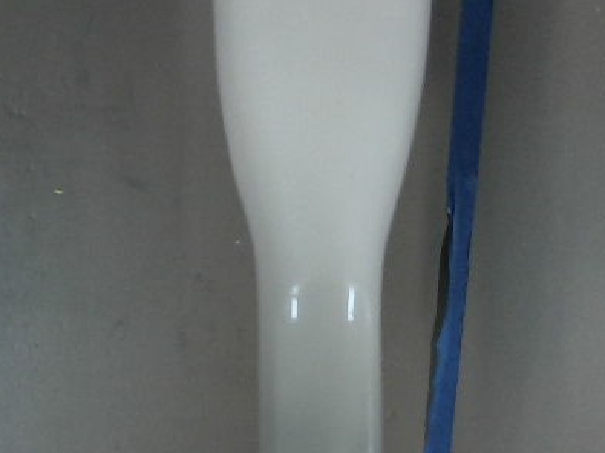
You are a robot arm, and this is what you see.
The scene depth at the surface at [474, 354] is 25 centimeters.
From the viewpoint of this photo, the surface at [323, 398] is 12 centimeters away.
In this image, the depth of the surface at [581, 162] is roughly 24 centimeters.
The range from the camera to the surface at [138, 286] is 23 centimeters.
The distance between the lens and the surface at [320, 29] is 12 centimeters.
The range from the camera to the surface at [578, 320] is 25 centimeters.
In camera coordinates, the surface at [184, 115] has a depth of 23 centimeters.
